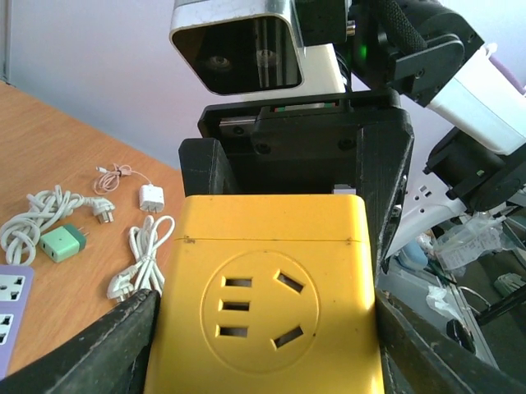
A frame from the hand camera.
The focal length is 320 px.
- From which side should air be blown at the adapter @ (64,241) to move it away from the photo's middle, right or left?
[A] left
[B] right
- [B]
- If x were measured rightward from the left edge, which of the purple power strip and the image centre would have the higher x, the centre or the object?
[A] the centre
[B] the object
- [A]
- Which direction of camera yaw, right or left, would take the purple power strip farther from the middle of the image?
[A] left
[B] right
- [B]
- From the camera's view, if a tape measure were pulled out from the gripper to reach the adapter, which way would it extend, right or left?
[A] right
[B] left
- [B]
